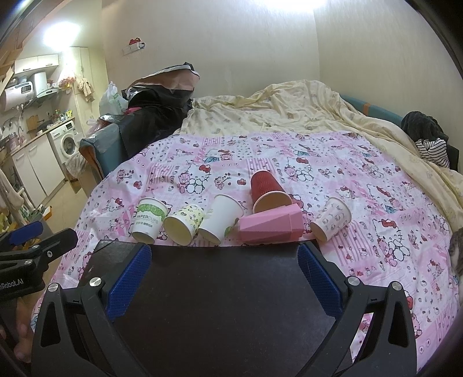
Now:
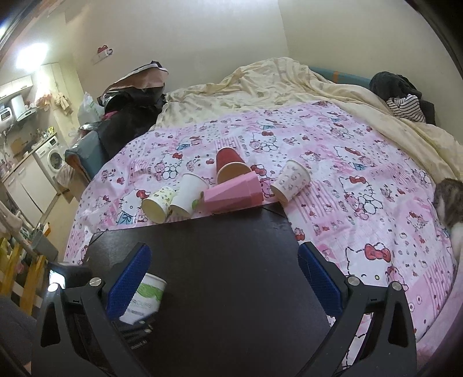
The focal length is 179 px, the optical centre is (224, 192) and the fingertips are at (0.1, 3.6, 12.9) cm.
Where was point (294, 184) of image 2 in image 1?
[336, 224]
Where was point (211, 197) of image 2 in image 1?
[249, 227]
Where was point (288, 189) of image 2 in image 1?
[330, 229]
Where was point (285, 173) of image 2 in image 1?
[330, 211]
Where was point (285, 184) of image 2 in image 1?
[328, 223]
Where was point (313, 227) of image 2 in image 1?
[349, 271]
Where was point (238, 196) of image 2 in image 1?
[278, 230]
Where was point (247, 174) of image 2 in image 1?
[289, 207]
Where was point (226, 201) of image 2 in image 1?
[264, 233]
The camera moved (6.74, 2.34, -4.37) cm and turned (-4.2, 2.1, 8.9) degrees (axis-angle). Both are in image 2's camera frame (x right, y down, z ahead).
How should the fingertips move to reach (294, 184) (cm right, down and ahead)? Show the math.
In image 1: (336, 224)
Lens distortion: too large to triangulate
Estimated depth ≈ 34.3 cm
Right of the camera ≈ 14.3 cm
Down from the camera ≈ -1.7 cm
Offset = (right, down, depth) − fingertips = (14.3, -1.7, 34.3) − (0.1, 3.6, 12.9) = (14.2, -5.3, 21.4) cm
If I closed now, would that point be between the fingertips? no
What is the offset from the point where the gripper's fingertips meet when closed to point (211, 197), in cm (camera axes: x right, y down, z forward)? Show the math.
In image 1: (249, 227)
Lens distortion: small
With the camera's turn undone = (249, 227) rotated by (4.2, -2.1, -8.9) degrees = (246, 210)
Disparity in x = 246 − 211 = 35 px
Pixels from centre = 246 − 224 = 22 px
Depth = (focal length × move right − pixels from centre × move ahead) ÷ disparity = (179 × 6.74 − 22 × (-4.37)) ÷ 35 = (1206.46 − (-96.14)) ÷ 35 = 1302.6 ÷ 35 = 37.2 cm
Right of the camera ≈ -2.5 cm
Down from the camera ≈ 1.0 cm
Offset = (right, down, depth) − fingertips = (-2.5, 1.0, 37.2) − (0.1, 3.6, 12.9) = (-2.6, -2.6, 24.3) cm
If I closed now, would that point be between the fingertips? no
